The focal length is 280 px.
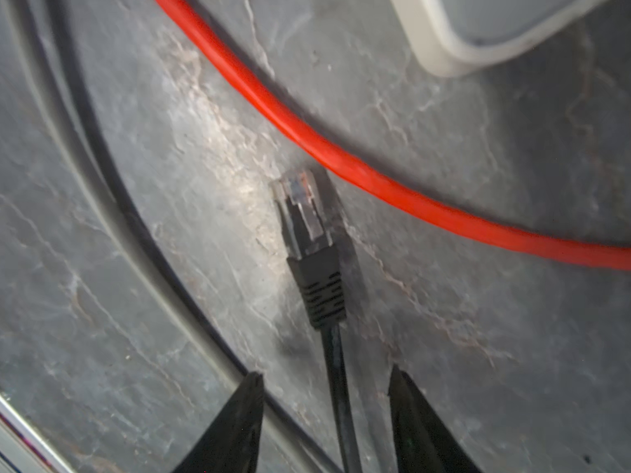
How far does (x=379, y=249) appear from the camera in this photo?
0.283ft

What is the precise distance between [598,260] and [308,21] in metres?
0.098

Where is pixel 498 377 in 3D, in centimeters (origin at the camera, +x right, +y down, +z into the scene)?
(6.4, 4.6, 9.5)

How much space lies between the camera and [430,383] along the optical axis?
0.332 feet

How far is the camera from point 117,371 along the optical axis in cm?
12.8

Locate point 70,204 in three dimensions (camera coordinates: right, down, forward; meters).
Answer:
(-0.086, -0.010, 0.100)

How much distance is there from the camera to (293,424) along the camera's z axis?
12.1cm

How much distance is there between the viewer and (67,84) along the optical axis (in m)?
0.085

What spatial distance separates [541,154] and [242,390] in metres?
0.104

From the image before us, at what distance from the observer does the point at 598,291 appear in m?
0.079

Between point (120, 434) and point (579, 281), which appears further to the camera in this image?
point (120, 434)

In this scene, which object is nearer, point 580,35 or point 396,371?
point 580,35

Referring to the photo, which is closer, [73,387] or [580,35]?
[580,35]

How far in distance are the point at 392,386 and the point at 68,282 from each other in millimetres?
127

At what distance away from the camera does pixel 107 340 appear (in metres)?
0.122

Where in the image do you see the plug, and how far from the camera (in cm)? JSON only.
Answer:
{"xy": [307, 218], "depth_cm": 7.9}

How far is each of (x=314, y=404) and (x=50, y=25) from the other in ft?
0.476

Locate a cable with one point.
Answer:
(353, 171)

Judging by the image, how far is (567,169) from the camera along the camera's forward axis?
0.070 metres
